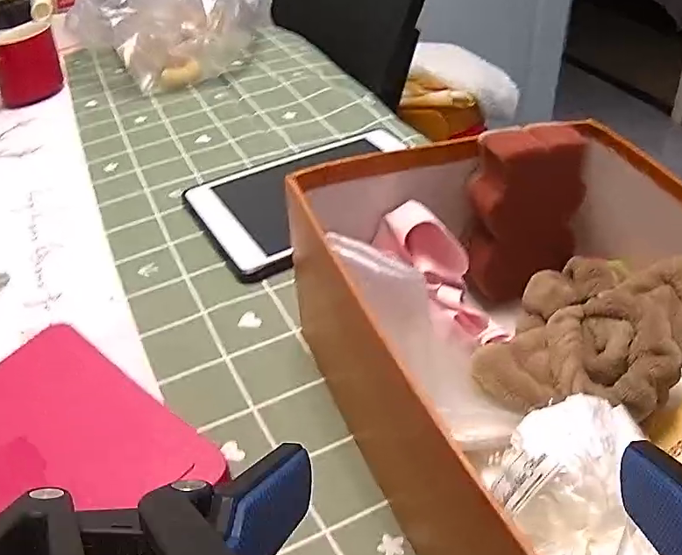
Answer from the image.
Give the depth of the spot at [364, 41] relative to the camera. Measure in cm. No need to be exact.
77
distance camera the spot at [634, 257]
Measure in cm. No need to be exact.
39
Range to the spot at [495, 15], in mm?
1403
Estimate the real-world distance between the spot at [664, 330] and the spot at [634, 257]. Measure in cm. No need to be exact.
12
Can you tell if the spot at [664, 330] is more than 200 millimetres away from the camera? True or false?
true
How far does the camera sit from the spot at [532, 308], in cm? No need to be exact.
36
